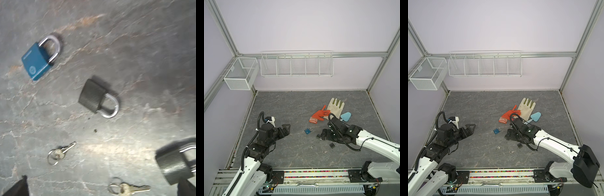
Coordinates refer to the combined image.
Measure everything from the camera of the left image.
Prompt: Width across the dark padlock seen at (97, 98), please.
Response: 3 cm.

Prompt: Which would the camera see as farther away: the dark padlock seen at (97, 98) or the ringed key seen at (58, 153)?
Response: The ringed key.

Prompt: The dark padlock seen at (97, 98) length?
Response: 5 cm.

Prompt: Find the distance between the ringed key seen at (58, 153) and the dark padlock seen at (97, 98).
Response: 10 cm.

